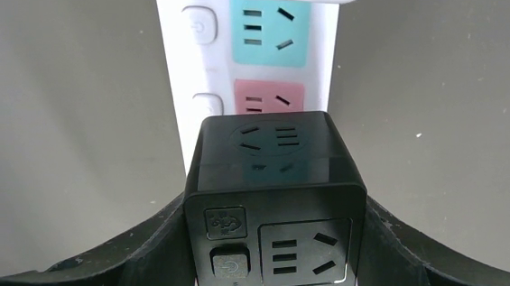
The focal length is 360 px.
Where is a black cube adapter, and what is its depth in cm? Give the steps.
Location: (275, 194)
Edge pixels: (187, 219), (364, 202)
Span in the image = √((364 − 187)² + (219 − 202)²) = 178 px
Physical span ≈ 5.6 cm
Depth = focal length × physical span ÷ span in the image = 360 × 5.6 ÷ 178 = 11.3 cm
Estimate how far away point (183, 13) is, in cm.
15.1
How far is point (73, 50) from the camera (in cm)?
19.8
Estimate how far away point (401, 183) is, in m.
0.237
